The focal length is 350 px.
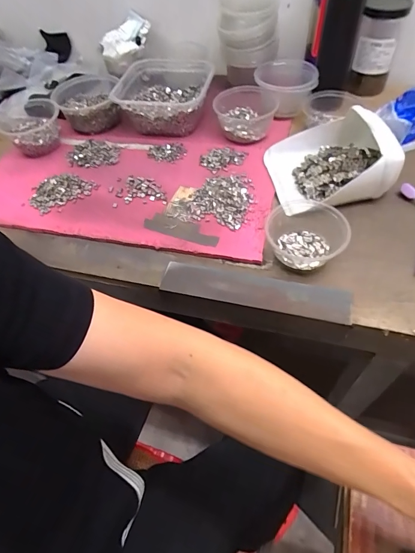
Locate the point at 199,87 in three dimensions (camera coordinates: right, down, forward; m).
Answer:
(-0.016, -0.377, 0.703)

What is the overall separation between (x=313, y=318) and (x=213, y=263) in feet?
0.517

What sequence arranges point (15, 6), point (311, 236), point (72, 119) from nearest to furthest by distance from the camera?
point (311, 236)
point (72, 119)
point (15, 6)

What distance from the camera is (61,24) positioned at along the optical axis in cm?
83.7

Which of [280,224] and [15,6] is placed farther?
[15,6]

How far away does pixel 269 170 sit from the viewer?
1.968 feet

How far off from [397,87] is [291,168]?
0.333m

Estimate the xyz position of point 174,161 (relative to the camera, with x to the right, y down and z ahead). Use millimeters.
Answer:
(-59, -205, 628)

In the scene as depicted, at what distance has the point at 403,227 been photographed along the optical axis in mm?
517

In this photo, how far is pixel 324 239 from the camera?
19.47 inches

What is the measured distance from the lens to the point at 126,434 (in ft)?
1.776

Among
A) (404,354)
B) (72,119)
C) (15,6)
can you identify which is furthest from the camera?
(15,6)

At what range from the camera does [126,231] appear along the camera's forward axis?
53.8 cm

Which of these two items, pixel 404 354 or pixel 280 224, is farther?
pixel 280 224

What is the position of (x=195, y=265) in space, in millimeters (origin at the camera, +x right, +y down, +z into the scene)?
(-17, -16, 500)

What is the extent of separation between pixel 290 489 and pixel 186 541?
0.165m

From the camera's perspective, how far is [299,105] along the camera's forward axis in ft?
2.121

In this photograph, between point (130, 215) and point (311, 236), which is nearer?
point (311, 236)

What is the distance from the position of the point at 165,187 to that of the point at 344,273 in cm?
31.4

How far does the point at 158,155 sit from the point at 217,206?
0.180 m

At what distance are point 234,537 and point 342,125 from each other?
638 mm

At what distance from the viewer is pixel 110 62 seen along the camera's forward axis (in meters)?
0.760

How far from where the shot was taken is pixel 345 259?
50.6 centimetres
